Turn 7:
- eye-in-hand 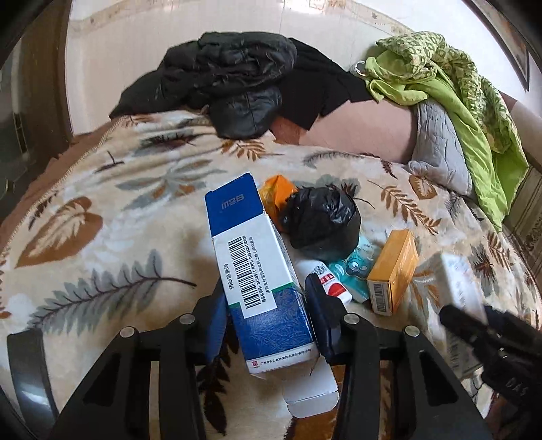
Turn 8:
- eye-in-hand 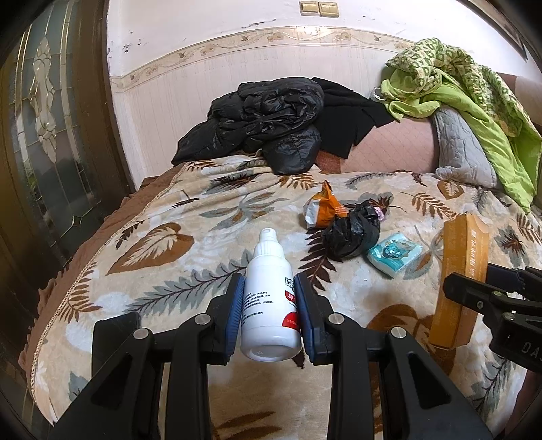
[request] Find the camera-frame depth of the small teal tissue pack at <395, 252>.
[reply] 24 cm
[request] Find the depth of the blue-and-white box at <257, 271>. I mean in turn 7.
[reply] 10 cm
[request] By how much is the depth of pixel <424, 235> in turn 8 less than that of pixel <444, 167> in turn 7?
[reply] 14 cm
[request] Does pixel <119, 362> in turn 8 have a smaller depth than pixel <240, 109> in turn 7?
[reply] yes
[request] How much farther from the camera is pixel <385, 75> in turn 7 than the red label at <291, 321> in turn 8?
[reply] 38 cm
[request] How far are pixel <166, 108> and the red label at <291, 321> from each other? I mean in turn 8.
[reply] 104 cm
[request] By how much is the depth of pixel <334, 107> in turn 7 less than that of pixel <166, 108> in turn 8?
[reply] 31 cm
